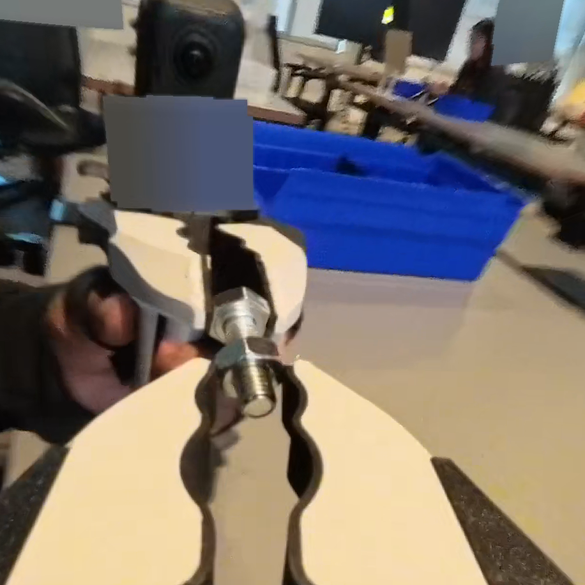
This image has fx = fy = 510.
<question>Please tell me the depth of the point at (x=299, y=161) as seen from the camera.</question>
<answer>approximately 29.0 in</answer>
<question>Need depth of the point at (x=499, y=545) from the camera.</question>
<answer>approximately 2.8 in</answer>
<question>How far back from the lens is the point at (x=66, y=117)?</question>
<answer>approximately 74.2 in</answer>
